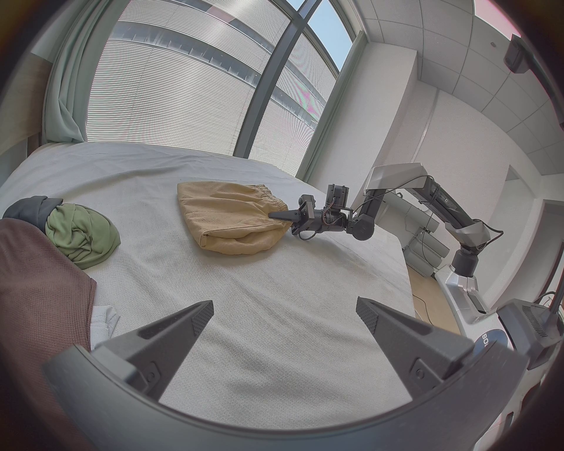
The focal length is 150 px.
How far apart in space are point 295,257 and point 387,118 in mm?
2248

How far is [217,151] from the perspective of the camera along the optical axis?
4.086ft

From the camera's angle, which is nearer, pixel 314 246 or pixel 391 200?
pixel 314 246

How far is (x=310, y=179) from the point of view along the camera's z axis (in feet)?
7.06

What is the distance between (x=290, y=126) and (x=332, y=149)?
0.70 m

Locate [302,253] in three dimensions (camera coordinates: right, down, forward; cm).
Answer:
(4.7, 6.3, 34.4)

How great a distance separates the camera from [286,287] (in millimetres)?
240

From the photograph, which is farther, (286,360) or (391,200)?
(391,200)

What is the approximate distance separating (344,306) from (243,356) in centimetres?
19.2

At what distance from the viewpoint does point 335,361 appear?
149 millimetres

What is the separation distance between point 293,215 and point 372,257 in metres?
0.33

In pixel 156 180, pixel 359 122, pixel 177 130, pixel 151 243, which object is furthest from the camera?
pixel 359 122

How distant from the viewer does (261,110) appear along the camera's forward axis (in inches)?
46.74

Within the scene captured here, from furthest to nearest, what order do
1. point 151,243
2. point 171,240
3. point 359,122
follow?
point 359,122, point 171,240, point 151,243

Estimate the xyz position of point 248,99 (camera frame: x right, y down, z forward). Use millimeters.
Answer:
(-313, -1170, 1139)

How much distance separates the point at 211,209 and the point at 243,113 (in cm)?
138.9

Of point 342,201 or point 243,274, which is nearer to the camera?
point 243,274

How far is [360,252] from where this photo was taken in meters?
0.47

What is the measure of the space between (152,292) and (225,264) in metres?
0.11

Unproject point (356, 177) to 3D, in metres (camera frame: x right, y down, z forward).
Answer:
(0.983, -0.637, 1.834)

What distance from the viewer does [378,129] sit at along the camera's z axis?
1534mm

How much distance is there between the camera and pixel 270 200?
0.39 meters

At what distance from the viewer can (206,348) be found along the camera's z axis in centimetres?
12.0
